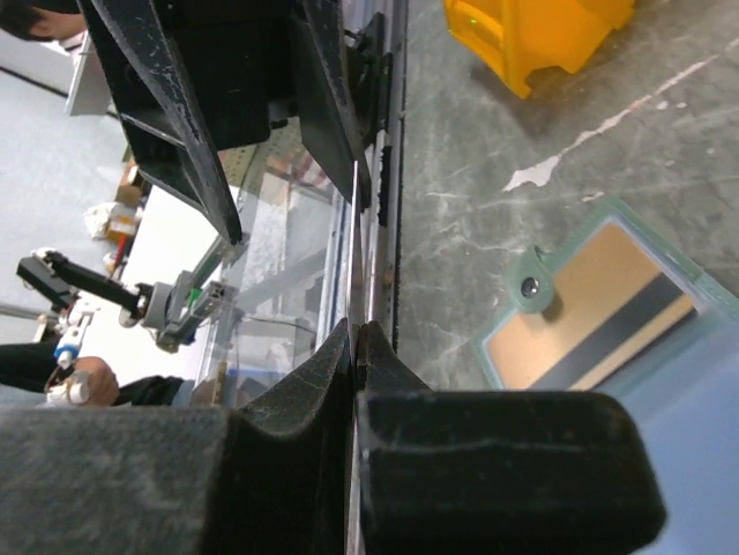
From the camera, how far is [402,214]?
36.8 cm

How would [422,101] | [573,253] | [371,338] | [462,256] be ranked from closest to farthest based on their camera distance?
[371,338]
[573,253]
[462,256]
[422,101]

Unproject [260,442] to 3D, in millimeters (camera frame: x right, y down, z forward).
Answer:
(-11, 15, 41)

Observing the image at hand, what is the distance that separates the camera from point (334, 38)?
16.3cm

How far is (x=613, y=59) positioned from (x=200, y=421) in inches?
10.57

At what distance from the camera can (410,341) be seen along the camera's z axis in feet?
1.00

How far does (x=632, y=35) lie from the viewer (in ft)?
0.74

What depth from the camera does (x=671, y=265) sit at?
0.582ft

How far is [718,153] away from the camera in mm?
175

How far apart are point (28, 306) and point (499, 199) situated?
9.862ft

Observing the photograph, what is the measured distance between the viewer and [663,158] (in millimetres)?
193

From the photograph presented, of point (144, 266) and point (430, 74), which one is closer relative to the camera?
point (430, 74)

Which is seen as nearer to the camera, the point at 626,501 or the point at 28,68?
the point at 626,501

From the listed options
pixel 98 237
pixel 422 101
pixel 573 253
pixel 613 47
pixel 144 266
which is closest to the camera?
pixel 573 253

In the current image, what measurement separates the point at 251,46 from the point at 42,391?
1164 millimetres

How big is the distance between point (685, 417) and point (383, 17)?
1.726ft

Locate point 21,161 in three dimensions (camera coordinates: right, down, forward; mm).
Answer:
(-2151, -680, 2705)

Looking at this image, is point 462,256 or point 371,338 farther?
point 462,256

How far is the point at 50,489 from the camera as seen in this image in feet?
0.10

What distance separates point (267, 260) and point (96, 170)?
285.8 centimetres

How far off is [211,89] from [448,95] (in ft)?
0.74

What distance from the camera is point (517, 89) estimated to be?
0.24 meters

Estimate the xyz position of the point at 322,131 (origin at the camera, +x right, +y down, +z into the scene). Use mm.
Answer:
(-22, -56, 178)
